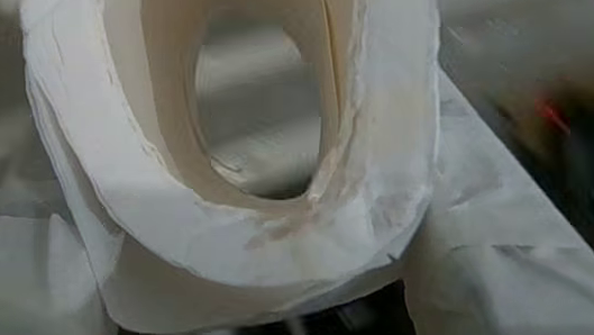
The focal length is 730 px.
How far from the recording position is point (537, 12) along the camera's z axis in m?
0.348

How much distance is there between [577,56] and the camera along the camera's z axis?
0.328 metres

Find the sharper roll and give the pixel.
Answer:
(231, 21)

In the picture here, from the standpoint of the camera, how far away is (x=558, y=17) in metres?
0.348

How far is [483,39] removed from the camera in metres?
0.333

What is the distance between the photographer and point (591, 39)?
338 millimetres

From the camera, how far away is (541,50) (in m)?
0.332
